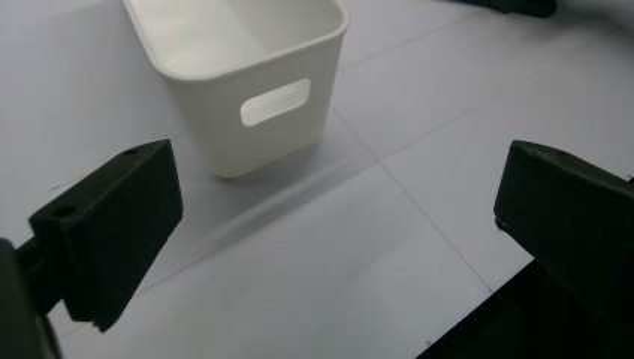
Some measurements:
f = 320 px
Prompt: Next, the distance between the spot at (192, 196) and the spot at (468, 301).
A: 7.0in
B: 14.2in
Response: A

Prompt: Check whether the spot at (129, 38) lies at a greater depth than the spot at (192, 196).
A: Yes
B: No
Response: A

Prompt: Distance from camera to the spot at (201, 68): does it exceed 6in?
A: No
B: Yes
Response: B

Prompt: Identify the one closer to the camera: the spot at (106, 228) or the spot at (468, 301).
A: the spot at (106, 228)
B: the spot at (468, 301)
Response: A

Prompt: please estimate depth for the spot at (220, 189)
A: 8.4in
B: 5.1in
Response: A

